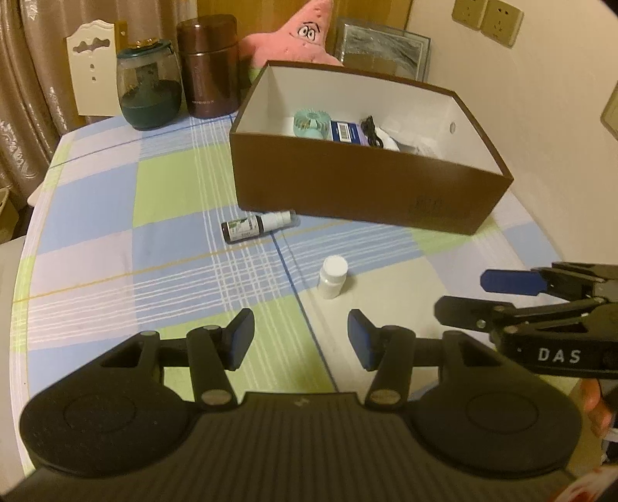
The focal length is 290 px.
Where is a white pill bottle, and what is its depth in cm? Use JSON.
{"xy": [331, 276], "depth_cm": 27.1}
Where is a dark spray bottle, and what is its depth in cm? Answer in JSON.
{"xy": [255, 226], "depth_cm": 32.9}
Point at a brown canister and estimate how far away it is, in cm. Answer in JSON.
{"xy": [208, 65], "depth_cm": 40.8}
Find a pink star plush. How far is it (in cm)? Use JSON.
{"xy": [299, 33], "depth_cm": 43.7}
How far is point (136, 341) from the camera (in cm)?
8.1
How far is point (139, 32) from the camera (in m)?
0.877
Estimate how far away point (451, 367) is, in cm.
6.7
